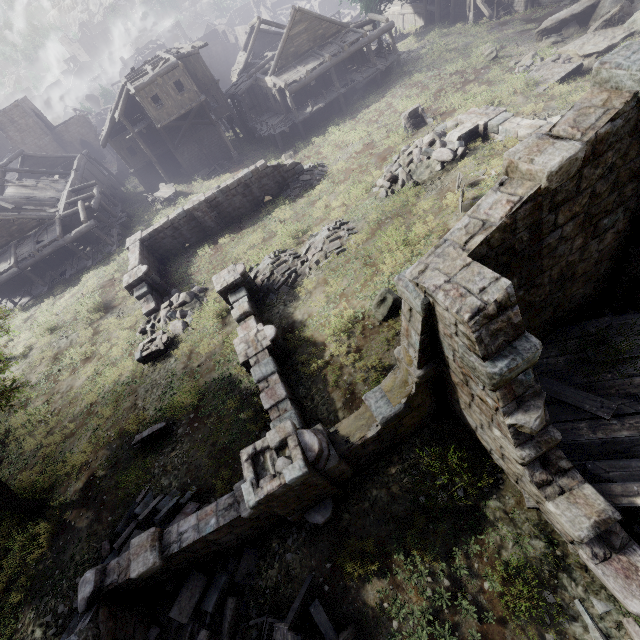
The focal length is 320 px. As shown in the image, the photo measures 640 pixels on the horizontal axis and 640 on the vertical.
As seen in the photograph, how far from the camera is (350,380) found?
10.4 meters

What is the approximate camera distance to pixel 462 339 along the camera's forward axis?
460cm

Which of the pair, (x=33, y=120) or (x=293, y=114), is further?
(x=33, y=120)

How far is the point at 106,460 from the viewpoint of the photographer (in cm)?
1191

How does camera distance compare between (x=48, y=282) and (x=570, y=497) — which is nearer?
(x=570, y=497)

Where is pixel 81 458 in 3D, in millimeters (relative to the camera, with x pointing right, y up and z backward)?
(-9316, -5410, -12500)

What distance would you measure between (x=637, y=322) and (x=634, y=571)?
496cm

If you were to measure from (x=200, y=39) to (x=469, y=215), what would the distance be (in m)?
80.6

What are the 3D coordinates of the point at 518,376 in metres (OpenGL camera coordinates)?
(2.92, -0.83, -4.71)

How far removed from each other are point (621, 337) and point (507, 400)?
4580 millimetres

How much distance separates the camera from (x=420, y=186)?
14.9 meters

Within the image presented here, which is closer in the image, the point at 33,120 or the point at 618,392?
the point at 618,392

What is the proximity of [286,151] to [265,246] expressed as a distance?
15360mm

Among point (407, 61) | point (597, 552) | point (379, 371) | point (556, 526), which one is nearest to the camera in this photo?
point (597, 552)

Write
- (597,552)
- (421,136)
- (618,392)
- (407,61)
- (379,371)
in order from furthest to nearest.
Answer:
1. (407,61)
2. (421,136)
3. (379,371)
4. (618,392)
5. (597,552)

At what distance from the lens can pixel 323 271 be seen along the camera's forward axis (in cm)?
1500

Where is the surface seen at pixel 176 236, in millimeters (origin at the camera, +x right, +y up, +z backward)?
(-10020, 5830, -22344)

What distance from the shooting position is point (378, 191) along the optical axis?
17.1 metres

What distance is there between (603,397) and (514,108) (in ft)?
54.5

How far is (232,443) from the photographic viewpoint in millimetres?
10852

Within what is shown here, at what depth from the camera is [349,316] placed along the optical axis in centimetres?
1214

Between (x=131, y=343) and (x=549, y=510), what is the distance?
723 inches

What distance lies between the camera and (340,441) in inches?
290
